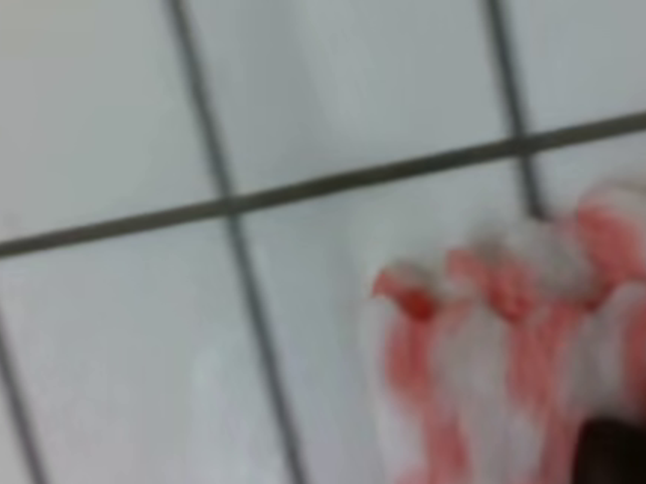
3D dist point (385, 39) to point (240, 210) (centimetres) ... 3.0
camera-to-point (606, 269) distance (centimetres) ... 13.1
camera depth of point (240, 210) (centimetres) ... 12.6
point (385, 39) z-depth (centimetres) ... 11.7
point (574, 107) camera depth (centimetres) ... 12.8
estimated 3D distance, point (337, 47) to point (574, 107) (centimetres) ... 3.5
